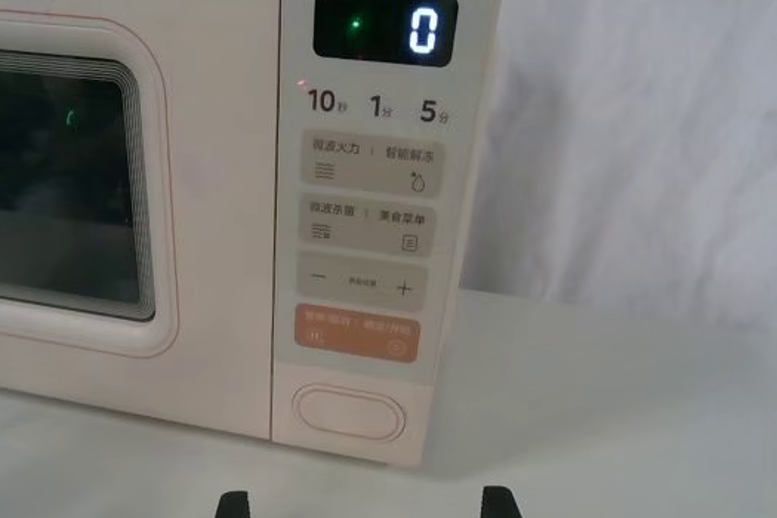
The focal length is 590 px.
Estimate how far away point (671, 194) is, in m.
0.552
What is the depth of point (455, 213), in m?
0.240
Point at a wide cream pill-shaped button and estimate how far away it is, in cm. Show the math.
Pixel: (350, 412)
Edges: (292, 401), (404, 422)
Span in pixels = sqrt((404 - 292)^2 + (422 - 401)^2) = 114 px
Real span: about 5.8 cm
Distance = focal length * real span / span in pixels = 590 * 5.8 / 114 = 30.0 cm
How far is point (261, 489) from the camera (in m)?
0.300
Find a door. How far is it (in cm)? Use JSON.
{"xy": [15, 176], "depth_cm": 27.9}
